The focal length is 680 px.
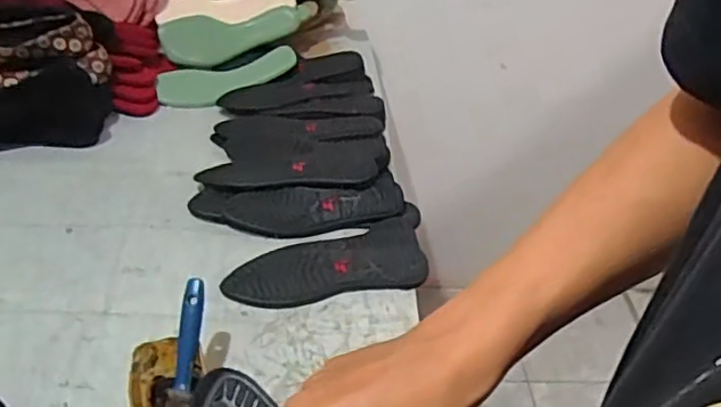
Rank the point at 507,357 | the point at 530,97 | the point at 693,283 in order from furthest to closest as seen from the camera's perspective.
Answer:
the point at 530,97
the point at 507,357
the point at 693,283

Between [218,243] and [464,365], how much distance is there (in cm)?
54.0

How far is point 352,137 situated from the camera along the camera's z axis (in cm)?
100.9

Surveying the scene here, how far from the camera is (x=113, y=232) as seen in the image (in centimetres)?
85.3

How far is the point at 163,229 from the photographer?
34.17 inches

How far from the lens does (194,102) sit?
108.3 centimetres

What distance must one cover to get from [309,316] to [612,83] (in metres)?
1.094

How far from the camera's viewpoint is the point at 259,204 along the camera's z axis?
0.881m

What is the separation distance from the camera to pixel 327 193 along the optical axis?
89.4cm

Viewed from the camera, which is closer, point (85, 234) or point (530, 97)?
point (85, 234)

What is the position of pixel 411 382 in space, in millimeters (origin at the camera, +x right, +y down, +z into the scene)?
(28, 99, 372)

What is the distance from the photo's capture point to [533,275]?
1.268 ft

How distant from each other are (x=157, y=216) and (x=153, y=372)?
259mm

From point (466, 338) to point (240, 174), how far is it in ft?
1.933

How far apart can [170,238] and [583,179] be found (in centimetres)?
58.2

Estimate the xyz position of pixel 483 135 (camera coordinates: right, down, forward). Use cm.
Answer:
(27.5, -15.1, 156.7)

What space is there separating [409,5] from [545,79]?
39.5 cm

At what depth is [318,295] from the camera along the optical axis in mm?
799

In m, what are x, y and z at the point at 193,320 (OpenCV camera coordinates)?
(-0.168, 0.118, 0.667)

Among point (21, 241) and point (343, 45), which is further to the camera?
point (343, 45)

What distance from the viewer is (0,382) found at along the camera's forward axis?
0.670 m

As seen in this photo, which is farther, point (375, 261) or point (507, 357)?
point (375, 261)

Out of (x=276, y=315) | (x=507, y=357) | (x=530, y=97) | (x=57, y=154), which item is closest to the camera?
(x=507, y=357)
